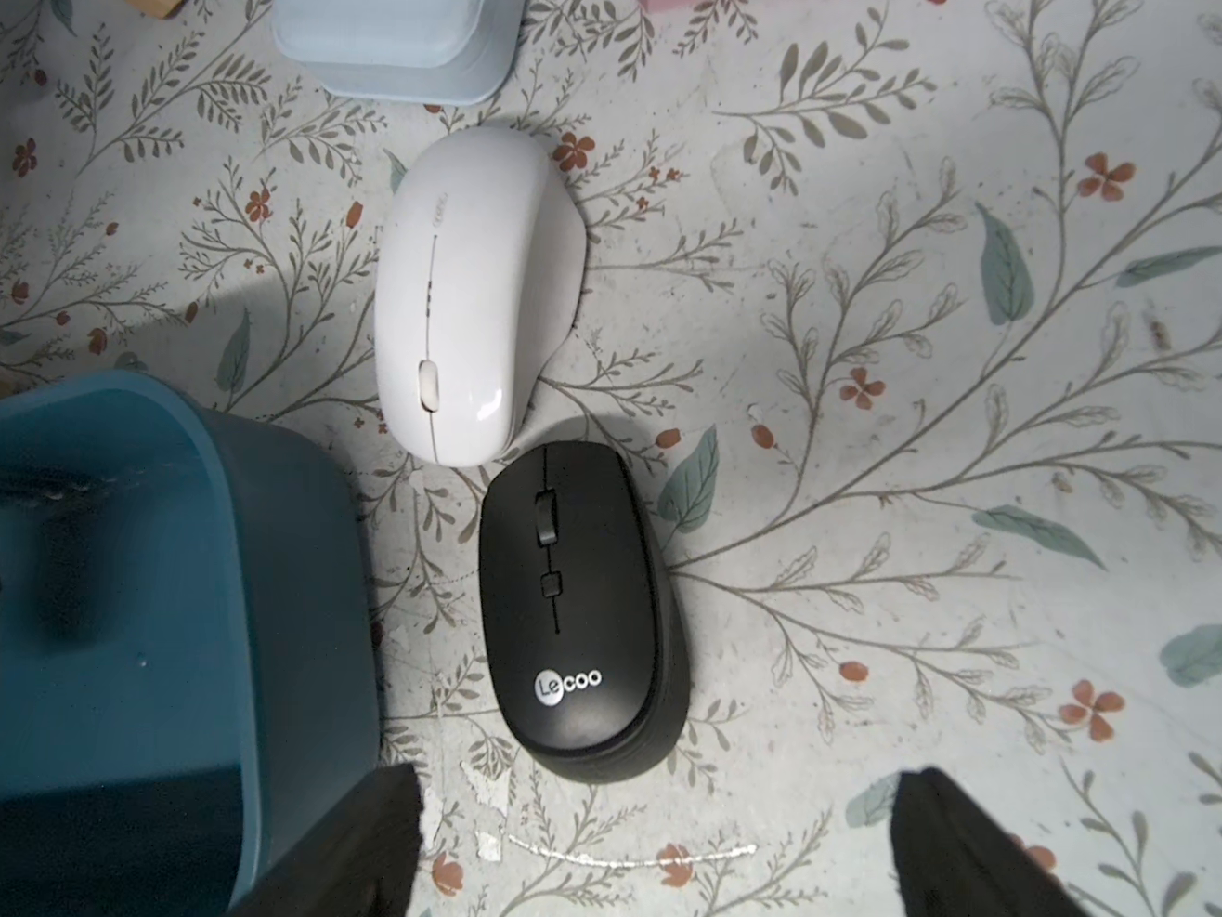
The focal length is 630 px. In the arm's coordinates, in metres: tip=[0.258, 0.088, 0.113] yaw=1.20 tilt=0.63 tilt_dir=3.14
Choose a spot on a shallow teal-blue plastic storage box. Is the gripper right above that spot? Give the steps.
Shallow teal-blue plastic storage box: pixel (178, 731)
Where the gripper would land: (749, 657)
Error right in the picture ≈ -0.224 m
Error up in the picture ≈ -0.040 m
Picture right, in the arm's axes = (cos(yaw), sin(yaw)) = (cos(1.20), sin(1.20)) = (0.362, 0.932)
Picture up, in the arm's axes = (-sin(yaw), cos(yaw)) = (-0.932, 0.362)
Move = error right * picture right + error up * picture up = -0.224 * (0.362, 0.932) + (-0.040) * (-0.932, 0.362) = (-0.044, -0.223) m
Goal = tip + move = (0.258, 0.088) + (-0.044, -0.223) = (0.214, -0.135) m
Distance to move = sqrt((-0.044)^2 + (-0.223)^2) = 0.227 m
Lined up (within 0.02 m)? 0.227 >= 0.02, so no
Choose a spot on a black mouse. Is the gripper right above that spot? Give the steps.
Black mouse: pixel (587, 650)
Where the gripper would land: (749, 657)
Error right in the picture ≈ -0.043 m
Error up in the picture ≈ 0.005 m
Picture right, in the arm's axes = (cos(yaw), sin(yaw)) = (cos(1.20), sin(1.20)) = (0.362, 0.932)
Picture up, in the arm's axes = (-sin(yaw), cos(yaw)) = (-0.932, 0.362)
Move = error right * picture right + error up * picture up = -0.043 * (0.362, 0.932) + 0.005 * (-0.932, 0.362) = (-0.020, -0.038) m
Goal = tip + move = (0.258, 0.088) + (-0.020, -0.038) = (0.238, 0.050) m
Distance to move = sqrt((-0.020)^2 + (-0.038)^2) = 0.043 m
Lined up (within 0.02 m)? 0.043 >= 0.02, so no
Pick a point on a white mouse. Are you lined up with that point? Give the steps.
White mouse: pixel (481, 248)
Where the gripper would land: (749, 657)
Error right in the picture ≈ -0.081 m
Error up in the picture ≈ 0.119 m
Picture right, in the arm's axes = (cos(yaw), sin(yaw)) = (cos(1.20), sin(1.20)) = (0.362, 0.932)
Picture up, in the arm's axes = (-sin(yaw), cos(yaw)) = (-0.932, 0.362)
Move = error right * picture right + error up * picture up = -0.081 * (0.362, 0.932) + 0.119 * (-0.932, 0.362) = (-0.140, -0.032) m
Goal = tip + move = (0.258, 0.088) + (-0.140, -0.032) = (0.118, 0.056) m
Distance to move = sqrt((-0.140)^2 + (-0.032)^2) = 0.144 m
Lined up (within 0.02 m)? 0.144 >= 0.02, so no
